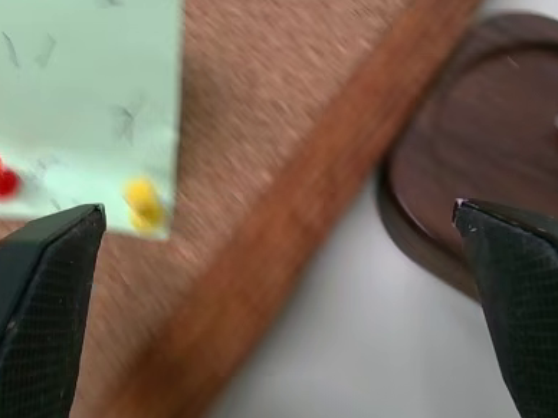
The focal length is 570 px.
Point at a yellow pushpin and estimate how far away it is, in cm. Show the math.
Location: (147, 211)
Edges: (135, 179), (152, 229)
Apparent span = sqrt((152 - 135)**2 + (229 - 179)**2) = 53 px
Actual span ~ 1.2 cm
Distance from the camera = focal length * actual span / apparent span = 570 * 1.2 / 53 = 12.9 cm
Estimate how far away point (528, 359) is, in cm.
8.0
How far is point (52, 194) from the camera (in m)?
0.130
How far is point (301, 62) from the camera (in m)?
0.154
